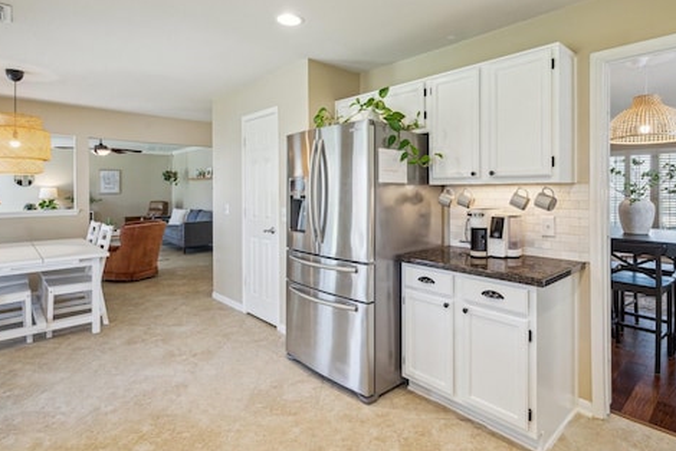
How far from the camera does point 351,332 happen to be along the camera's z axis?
2628 mm

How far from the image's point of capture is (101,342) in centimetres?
364

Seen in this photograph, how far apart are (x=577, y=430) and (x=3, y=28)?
4538mm

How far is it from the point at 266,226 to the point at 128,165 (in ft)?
26.6

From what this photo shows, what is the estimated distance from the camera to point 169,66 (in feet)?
11.9

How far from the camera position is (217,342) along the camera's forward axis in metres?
3.58

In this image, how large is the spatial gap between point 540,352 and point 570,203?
0.95 m

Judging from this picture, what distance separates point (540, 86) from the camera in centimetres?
220

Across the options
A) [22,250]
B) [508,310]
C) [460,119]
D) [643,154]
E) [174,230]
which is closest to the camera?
[508,310]

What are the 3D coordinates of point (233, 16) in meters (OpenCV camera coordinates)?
(-0.70, -1.41, 2.54)

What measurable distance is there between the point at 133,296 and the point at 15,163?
2178 millimetres

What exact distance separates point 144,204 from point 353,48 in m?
9.30

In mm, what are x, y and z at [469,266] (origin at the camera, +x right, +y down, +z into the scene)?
(761, 230, 2264)

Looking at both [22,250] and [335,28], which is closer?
[335,28]

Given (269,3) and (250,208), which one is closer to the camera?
(269,3)

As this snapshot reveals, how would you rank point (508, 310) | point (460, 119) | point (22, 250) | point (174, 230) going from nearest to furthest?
point (508, 310), point (460, 119), point (22, 250), point (174, 230)

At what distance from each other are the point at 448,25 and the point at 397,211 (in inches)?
53.0

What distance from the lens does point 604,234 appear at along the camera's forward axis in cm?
228

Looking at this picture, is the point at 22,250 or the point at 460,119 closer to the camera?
the point at 460,119

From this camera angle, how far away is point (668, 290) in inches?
125

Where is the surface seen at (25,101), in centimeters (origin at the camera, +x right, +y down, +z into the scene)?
(-390, -157, 488)

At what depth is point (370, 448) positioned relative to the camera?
215cm

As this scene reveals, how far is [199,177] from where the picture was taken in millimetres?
9878
